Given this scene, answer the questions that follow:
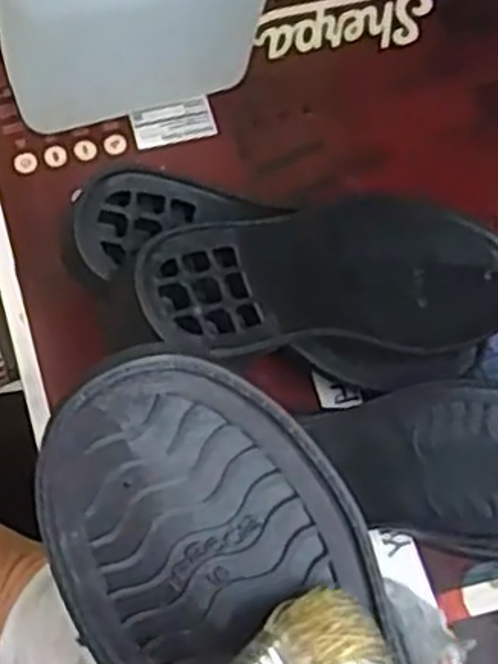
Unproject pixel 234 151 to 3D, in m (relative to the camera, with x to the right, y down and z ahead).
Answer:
(-0.010, -0.099, 0.530)

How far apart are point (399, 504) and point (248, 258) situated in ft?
0.46

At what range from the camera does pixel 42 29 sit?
426 mm

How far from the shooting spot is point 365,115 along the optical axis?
0.55m

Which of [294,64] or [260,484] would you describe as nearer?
[260,484]

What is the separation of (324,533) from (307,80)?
372 mm

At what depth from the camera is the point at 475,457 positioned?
464mm

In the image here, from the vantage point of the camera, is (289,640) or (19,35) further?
(19,35)

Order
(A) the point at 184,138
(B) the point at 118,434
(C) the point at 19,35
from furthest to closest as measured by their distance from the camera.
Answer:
1. (A) the point at 184,138
2. (C) the point at 19,35
3. (B) the point at 118,434

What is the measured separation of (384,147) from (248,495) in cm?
35.1

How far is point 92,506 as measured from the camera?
22.4 centimetres

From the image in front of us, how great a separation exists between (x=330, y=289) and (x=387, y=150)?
140 millimetres

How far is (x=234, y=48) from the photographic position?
498 millimetres

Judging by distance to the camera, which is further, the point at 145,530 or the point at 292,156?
the point at 292,156

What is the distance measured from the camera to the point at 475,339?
472 millimetres

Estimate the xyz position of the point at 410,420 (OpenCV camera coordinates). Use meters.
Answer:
(0.077, 0.044, 0.455)

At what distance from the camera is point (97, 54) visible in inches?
17.79

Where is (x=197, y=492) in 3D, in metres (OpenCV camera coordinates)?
(-0.013, 0.041, 0.231)

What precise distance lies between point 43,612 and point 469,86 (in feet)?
1.36

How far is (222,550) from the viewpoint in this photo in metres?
0.24

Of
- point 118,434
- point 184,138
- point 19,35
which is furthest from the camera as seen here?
point 184,138

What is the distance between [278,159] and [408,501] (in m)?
0.21

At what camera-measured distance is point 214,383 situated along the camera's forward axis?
217 mm
